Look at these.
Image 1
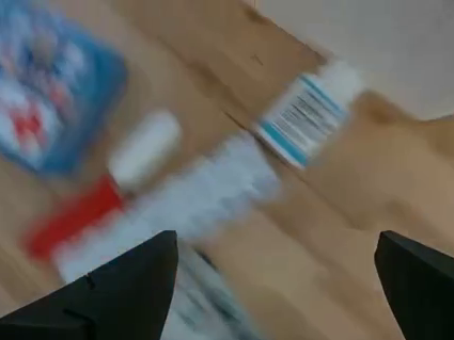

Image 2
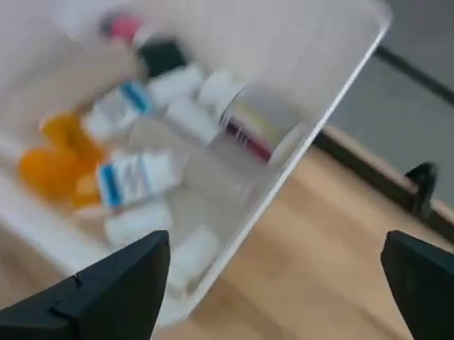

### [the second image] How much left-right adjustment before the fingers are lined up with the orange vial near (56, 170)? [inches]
9.0 inches left.

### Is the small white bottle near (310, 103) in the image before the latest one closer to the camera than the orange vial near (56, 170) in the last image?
Yes.

